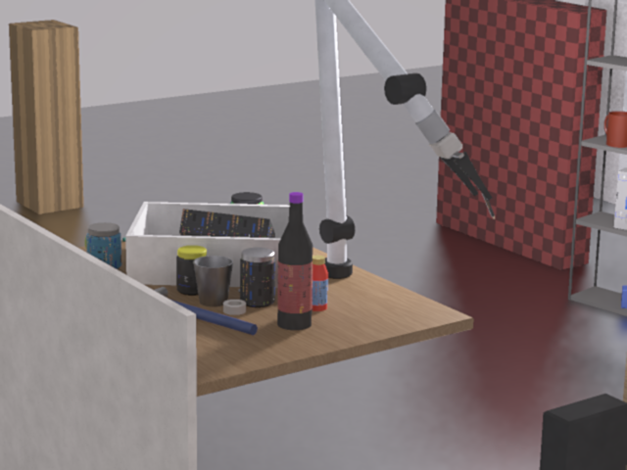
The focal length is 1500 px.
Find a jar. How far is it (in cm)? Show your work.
Location: (258, 277)
Edge pixels: (257, 248), (257, 306)
Apparent size = 306 − 248 = 58 px
Real size ≈ 13.4 cm
Distance = focal length × real size ÷ apparent size = 1500 × 13.4 ÷ 58 = 346.6 cm
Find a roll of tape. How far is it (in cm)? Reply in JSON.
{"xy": [234, 306], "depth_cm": 337.9}
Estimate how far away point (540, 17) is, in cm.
557.5
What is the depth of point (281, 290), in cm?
328.1
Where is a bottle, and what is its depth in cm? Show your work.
Location: (295, 270)
Edge pixels: (294, 192), (294, 330)
Apparent size = 330 − 192 = 138 px
Real size ≈ 30.8 cm
Distance = focal length × real size ÷ apparent size = 1500 × 30.8 ÷ 138 = 334.8 cm
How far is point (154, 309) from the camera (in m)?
3.034
